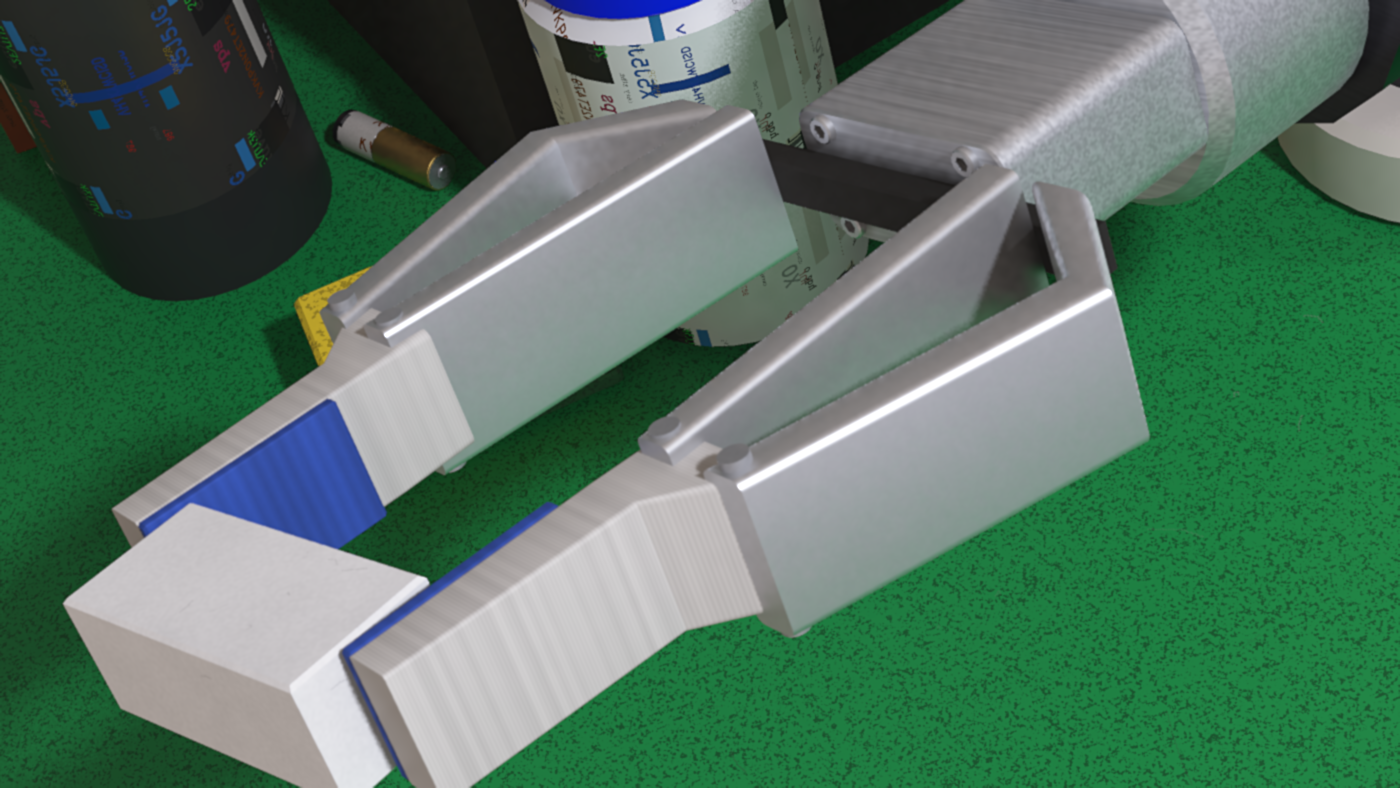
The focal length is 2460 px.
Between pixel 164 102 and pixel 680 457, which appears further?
pixel 164 102

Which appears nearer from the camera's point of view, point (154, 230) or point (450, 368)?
point (450, 368)

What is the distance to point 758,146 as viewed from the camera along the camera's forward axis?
412 mm

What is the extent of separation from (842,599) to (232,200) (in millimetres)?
542

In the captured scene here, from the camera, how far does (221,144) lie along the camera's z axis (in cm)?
81.8

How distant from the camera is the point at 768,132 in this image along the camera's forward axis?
72.4 cm

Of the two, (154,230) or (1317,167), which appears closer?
(1317,167)

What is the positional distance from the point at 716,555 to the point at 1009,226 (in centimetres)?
7.3

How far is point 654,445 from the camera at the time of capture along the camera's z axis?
1.080ft

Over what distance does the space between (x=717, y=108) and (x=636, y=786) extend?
0.19 m

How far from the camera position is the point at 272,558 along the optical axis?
0.34 meters

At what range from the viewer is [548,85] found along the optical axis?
73.5cm

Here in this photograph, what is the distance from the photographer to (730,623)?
0.71 m

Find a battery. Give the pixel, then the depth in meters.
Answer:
[394,149], 0.869 meters

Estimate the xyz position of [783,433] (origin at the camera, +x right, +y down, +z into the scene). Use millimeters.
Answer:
(11, 5, 323)

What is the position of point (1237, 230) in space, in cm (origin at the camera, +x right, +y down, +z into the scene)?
(16.9, -5.1, 77.6)

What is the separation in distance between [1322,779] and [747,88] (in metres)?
0.25

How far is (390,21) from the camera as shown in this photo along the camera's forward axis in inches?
34.62
